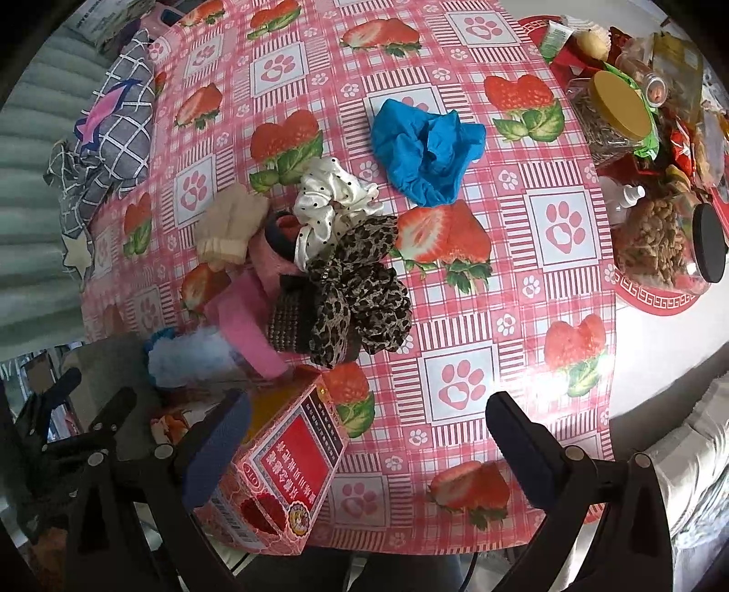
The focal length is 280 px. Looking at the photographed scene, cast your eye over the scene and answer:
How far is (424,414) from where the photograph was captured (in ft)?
0.82

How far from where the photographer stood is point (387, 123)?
6.90 inches

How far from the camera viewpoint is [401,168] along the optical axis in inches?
7.35

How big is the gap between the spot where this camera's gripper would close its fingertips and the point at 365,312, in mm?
69

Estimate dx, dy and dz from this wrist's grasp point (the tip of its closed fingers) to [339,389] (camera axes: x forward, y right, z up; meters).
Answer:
(0.130, -0.027, -0.038)

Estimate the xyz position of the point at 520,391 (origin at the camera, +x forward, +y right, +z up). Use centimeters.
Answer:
(23.0, 14.5, -7.7)

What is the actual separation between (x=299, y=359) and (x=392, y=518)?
20.9 cm

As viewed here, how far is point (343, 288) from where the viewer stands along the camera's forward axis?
0.614ft

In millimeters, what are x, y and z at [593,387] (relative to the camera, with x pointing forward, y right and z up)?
(213, 235, -80)

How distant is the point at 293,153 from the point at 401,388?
0.805 feet

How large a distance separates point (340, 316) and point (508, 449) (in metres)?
0.12

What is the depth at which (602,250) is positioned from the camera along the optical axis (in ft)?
0.63

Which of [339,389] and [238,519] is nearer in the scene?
[238,519]

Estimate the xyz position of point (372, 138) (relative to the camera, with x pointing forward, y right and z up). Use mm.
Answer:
(198, 4, 140)

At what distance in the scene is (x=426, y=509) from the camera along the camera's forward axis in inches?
9.67

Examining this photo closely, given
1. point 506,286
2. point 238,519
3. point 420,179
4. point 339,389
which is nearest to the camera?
point 238,519

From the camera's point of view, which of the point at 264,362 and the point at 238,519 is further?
the point at 264,362

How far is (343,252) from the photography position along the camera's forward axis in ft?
0.62

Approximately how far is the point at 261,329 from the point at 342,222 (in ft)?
0.33

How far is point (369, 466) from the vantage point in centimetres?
26.7

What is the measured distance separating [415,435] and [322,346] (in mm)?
155

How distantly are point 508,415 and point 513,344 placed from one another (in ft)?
0.53

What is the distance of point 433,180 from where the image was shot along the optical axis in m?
0.19

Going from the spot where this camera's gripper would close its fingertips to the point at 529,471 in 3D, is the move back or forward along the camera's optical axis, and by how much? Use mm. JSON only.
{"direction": "back", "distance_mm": 62}

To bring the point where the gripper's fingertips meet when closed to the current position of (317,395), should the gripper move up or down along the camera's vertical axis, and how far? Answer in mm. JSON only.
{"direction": "down", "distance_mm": 38}

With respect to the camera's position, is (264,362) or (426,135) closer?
(426,135)

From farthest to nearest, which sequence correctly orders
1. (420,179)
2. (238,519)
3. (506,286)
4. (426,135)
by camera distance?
(506,286) → (420,179) → (426,135) → (238,519)
